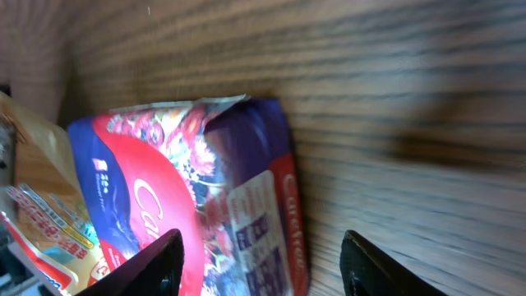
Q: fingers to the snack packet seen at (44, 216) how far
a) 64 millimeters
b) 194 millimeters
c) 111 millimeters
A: b)
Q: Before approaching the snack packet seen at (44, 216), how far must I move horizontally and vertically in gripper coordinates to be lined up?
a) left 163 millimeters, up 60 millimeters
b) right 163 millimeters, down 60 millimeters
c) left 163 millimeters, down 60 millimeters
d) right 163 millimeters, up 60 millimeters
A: c)
